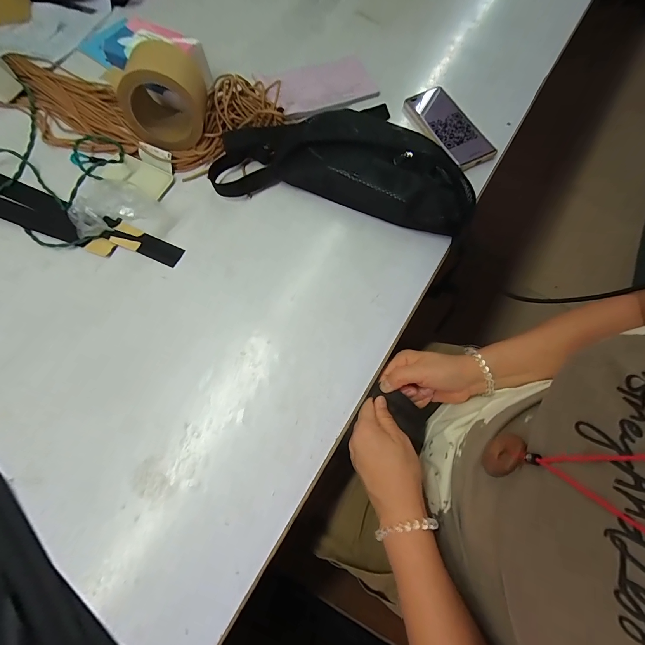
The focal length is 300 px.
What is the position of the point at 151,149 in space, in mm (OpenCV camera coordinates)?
(-250, -252, 442)

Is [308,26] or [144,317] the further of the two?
[308,26]

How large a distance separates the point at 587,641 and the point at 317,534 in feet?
1.167

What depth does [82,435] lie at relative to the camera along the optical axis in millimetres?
335

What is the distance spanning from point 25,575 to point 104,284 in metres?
0.318

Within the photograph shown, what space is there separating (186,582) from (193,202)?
46.2cm

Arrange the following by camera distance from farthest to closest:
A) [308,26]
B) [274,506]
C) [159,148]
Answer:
[308,26] → [159,148] → [274,506]

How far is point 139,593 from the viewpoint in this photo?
0.297 meters

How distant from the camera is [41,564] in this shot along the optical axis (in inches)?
11.79

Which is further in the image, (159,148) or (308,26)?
(308,26)

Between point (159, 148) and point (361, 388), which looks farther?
point (159, 148)

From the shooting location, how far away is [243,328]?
387mm

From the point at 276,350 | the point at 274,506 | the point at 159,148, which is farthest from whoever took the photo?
the point at 159,148

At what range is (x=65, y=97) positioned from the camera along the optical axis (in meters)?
0.487

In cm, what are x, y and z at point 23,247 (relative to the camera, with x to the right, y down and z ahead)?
(-40.9, -10.2, 41.3)

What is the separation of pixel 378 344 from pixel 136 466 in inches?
12.13

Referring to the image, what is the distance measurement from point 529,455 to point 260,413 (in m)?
0.260

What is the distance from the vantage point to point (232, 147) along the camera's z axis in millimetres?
433

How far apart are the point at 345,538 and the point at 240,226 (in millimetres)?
463

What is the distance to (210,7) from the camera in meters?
0.632

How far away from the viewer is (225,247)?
1.399 ft

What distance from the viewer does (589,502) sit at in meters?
0.174

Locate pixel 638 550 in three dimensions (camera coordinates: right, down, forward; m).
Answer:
(0.158, 0.114, 0.152)
